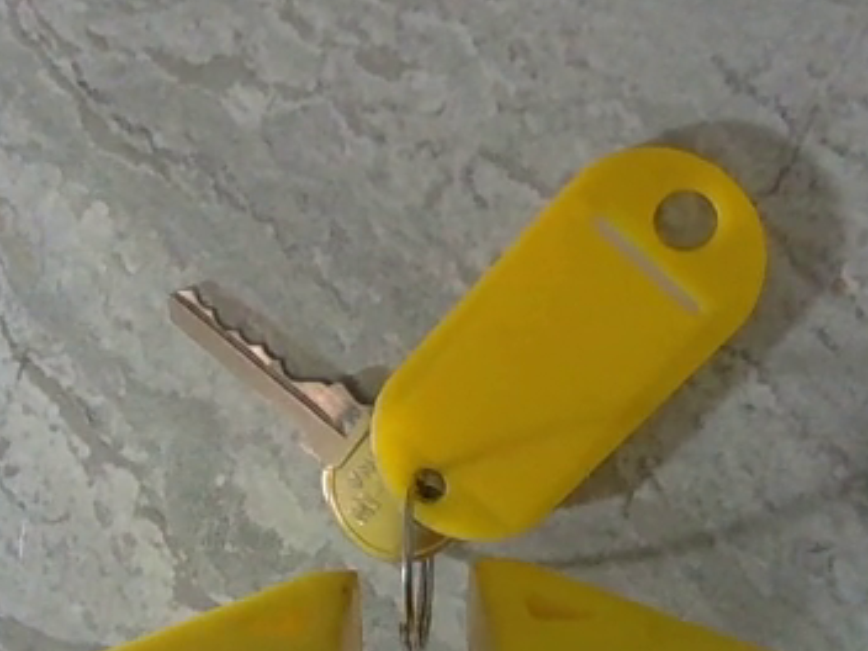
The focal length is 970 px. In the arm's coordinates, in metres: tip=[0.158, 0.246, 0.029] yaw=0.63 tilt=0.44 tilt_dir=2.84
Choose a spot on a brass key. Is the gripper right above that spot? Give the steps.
Brass key: pixel (321, 405)
Where the gripper would land: (445, 561)
Gap right in the picture ≈ -0.015 m
Gap up in the picture ≈ 0.016 m
Picture right, in the arm's axes = (cos(yaw), sin(yaw)) = (cos(0.63), sin(0.63)) = (0.808, 0.589)
Picture up, in the arm's axes = (-sin(yaw), cos(yaw)) = (-0.589, 0.808)
Move = gap right × picture right + gap up × picture up = -0.015 × (0.808, 0.589) + 0.016 × (-0.589, 0.808) = (-0.022, 0.004) m
Goal = tip + move = (0.158, 0.246) + (-0.022, 0.004) = (0.136, 0.250) m
Length of the move = √((-0.022)² + 0.004²) = 0.022 m
Lined up (within 0.02 m)? 0.022 ≥ 0.02, so no
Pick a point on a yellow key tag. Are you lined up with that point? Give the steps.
Yellow key tag: pixel (634, 277)
Where the gripper would land: (445, 561)
Gap right in the picture ≈ 0.020 m
Gap up in the picture ≈ 0.031 m
Picture right, in the arm's axes = (cos(yaw), sin(yaw)) = (cos(0.63), sin(0.63)) = (0.808, 0.589)
Picture up, in the arm's axes = (-sin(yaw), cos(yaw)) = (-0.589, 0.808)
Move = gap right × picture right + gap up × picture up = 0.020 × (0.808, 0.589) + 0.031 × (-0.589, 0.808) = (-0.002, 0.037) m
Goal = tip + move = (0.158, 0.246) + (-0.002, 0.037) = (0.156, 0.283) m
Length of the move = √((-0.002)² + 0.037²) = 0.037 m
Lined up (within 0.02 m)? 0.037 ≥ 0.02, so no
